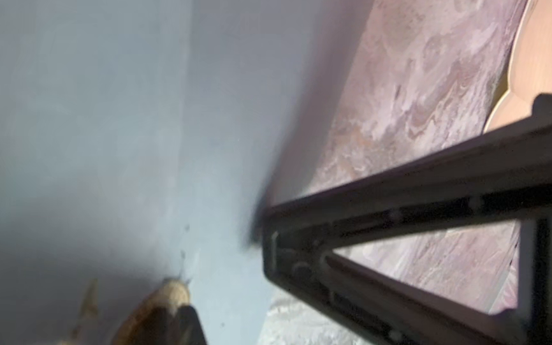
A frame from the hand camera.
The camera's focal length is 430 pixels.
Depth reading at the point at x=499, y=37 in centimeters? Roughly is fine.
That's 27 centimetres.
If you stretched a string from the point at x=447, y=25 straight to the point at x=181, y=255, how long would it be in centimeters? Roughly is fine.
About 15 centimetres apart.
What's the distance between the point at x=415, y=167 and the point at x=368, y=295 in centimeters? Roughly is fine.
About 3 centimetres, straight-line.
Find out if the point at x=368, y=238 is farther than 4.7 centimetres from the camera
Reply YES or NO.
YES
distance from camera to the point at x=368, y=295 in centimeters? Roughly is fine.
Close to 11 centimetres.
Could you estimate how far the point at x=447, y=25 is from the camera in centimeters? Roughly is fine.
Estimated at 19 centimetres.
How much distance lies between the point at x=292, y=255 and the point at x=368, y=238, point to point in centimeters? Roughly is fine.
Looks like 2 centimetres.
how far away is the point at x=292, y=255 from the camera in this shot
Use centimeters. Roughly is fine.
It's 12 centimetres away.
